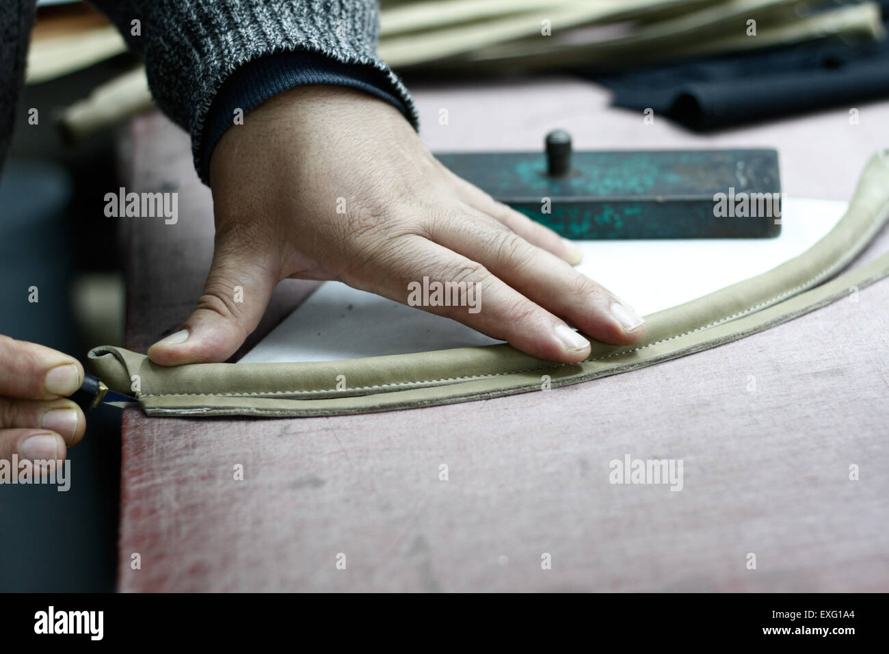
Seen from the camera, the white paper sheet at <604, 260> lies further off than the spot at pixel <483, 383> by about 2.9 in.
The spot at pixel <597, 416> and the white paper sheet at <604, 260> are 4.2 in apart.
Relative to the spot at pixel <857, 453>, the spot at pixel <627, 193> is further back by 5.0 in.
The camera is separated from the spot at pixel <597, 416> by 16.5 in.
